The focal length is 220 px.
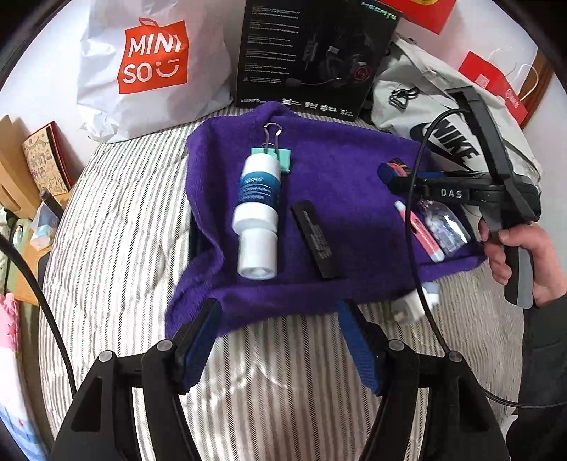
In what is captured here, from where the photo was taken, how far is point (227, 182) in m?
0.211

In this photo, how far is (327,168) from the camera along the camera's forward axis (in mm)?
245

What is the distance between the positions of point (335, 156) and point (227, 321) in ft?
0.759

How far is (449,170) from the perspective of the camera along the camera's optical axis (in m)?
0.264

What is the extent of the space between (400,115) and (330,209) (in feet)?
0.792

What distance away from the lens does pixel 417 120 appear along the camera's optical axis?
0.839 feet

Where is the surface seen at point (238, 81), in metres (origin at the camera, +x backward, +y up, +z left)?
(-0.246, 0.241, 0.061)

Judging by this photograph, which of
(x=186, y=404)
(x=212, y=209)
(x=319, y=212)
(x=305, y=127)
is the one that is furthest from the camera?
(x=305, y=127)

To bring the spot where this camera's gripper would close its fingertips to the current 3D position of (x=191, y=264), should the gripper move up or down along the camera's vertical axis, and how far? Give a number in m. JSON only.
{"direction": "up", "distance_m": 0.023}

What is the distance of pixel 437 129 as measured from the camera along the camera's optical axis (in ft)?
0.791

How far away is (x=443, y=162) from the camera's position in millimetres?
264

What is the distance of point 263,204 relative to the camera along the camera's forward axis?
0.166m

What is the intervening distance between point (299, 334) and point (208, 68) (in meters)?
0.309

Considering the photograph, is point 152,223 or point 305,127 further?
point 305,127

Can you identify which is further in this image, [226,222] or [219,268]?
[226,222]

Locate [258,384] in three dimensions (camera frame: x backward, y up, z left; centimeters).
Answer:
(-14.0, -10.5, 1.6)

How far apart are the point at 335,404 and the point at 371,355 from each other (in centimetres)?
11.1

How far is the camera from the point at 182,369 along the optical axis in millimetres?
64

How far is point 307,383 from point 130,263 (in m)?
0.184

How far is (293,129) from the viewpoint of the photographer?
0.240m

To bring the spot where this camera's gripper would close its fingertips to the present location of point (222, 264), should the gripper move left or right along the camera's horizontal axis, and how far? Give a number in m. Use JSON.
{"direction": "left", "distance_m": 0.041}

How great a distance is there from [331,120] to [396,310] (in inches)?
12.08

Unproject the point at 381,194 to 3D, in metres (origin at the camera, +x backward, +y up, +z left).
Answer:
(-0.242, 0.064, -0.124)

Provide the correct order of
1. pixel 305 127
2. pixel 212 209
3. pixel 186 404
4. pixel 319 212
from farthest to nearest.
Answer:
1. pixel 305 127
2. pixel 319 212
3. pixel 212 209
4. pixel 186 404

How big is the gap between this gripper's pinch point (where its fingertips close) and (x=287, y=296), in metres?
0.012

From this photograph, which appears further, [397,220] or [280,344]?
[397,220]

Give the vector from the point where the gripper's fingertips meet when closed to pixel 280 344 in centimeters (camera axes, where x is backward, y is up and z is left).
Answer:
(-2.7, -4.2, -0.1)
